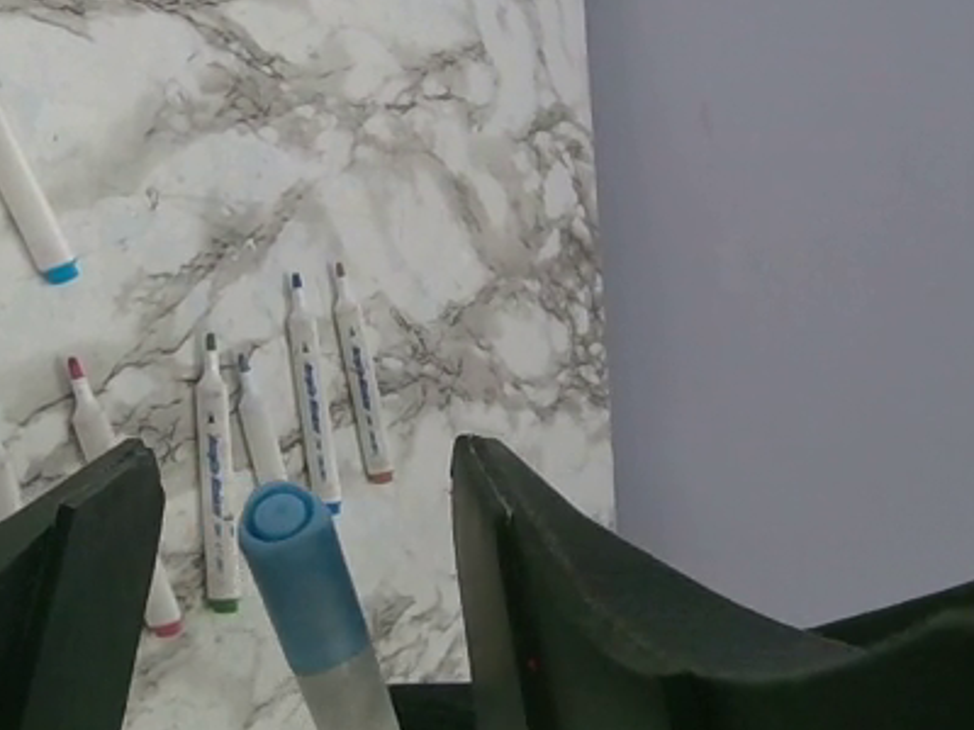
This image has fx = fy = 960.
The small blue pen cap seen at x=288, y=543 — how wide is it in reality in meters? 0.012
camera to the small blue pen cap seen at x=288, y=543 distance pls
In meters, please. 0.127
